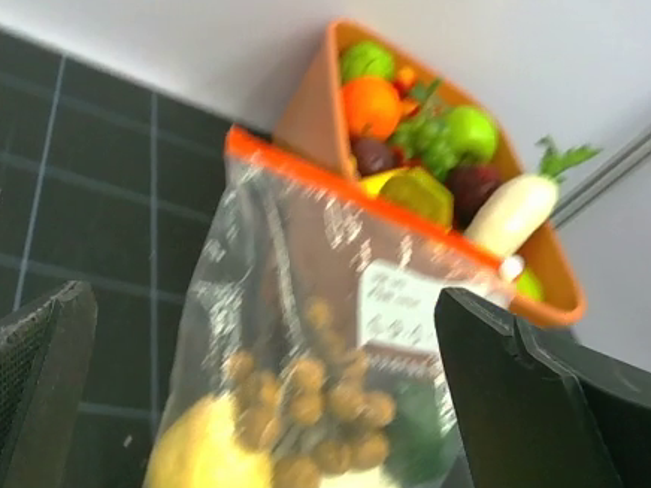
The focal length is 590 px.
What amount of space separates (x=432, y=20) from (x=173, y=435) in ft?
1.900

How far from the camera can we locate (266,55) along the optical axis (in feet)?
2.277

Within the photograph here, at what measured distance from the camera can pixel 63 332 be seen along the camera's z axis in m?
0.123

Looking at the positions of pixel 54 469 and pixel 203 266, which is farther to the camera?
pixel 203 266

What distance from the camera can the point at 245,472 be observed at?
1.051 feet

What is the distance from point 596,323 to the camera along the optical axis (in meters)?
0.933

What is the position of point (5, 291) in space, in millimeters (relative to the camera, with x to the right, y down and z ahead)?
(-226, 34, 396)

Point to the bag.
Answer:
(293, 364)

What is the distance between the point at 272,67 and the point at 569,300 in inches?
16.59

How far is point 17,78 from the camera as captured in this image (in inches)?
21.24

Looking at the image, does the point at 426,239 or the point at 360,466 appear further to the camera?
the point at 426,239

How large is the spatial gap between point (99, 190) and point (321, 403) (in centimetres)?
29.7

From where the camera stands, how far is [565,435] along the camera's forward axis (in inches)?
3.50

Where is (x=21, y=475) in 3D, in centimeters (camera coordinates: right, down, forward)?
(-5.5, 4.2, 10.2)

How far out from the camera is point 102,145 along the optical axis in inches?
21.67

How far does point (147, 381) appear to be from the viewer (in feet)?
1.384

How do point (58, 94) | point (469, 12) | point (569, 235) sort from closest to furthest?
point (58, 94) < point (469, 12) < point (569, 235)

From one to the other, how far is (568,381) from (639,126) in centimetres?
96.3
